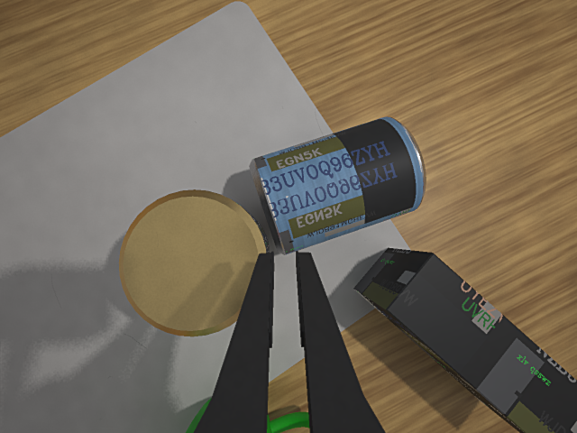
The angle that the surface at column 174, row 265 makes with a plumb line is 90°.
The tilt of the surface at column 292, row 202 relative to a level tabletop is 7°.
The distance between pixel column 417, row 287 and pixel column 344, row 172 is 8.4 centimeters.
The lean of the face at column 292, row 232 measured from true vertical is 52°.
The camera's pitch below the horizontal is 86°.
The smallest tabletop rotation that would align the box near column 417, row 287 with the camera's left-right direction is 42°.
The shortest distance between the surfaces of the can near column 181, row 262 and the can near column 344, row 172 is 0.4 centimeters.
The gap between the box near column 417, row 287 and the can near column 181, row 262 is 7.6 centimeters.
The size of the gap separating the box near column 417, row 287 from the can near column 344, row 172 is 2.5 centimeters.
